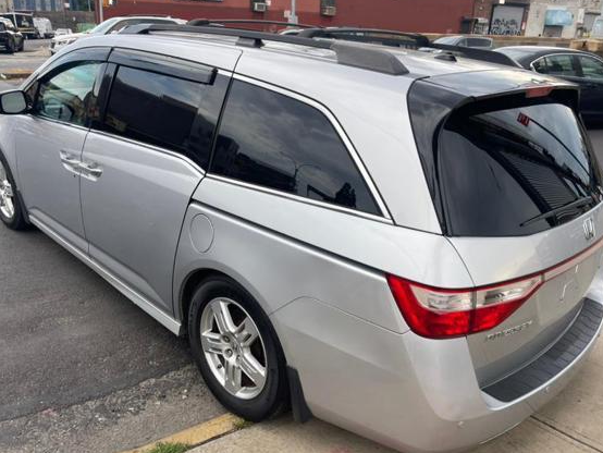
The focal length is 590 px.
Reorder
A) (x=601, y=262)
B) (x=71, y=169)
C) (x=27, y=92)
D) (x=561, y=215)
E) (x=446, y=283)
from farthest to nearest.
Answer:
(x=27, y=92)
(x=71, y=169)
(x=601, y=262)
(x=561, y=215)
(x=446, y=283)

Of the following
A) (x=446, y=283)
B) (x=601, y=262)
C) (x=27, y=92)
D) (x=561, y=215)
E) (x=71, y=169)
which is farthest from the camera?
(x=27, y=92)

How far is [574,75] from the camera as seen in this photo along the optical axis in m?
11.2

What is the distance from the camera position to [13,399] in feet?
9.93

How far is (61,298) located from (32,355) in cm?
72

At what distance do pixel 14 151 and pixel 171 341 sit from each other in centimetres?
212

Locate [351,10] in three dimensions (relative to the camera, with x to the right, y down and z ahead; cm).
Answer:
(362, -1582, 4351)

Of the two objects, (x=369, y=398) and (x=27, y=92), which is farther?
(x=27, y=92)

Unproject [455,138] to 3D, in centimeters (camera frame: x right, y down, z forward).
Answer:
(57, -33, 222)

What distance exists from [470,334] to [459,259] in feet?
0.91

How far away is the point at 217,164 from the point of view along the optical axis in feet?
9.21

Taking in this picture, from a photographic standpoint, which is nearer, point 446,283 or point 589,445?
point 446,283

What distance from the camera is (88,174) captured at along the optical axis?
11.8 feet

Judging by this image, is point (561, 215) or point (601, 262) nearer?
point (561, 215)

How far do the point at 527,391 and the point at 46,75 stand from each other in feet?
12.5

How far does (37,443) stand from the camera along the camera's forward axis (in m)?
2.72

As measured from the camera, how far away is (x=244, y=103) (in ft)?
9.04

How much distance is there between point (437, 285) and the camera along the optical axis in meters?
2.02

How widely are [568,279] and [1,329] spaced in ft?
10.6

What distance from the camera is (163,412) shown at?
118 inches

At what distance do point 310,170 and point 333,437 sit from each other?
4.07 ft

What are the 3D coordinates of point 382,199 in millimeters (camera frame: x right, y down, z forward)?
(300, -99, 2194)

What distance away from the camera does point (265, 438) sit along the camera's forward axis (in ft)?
8.85
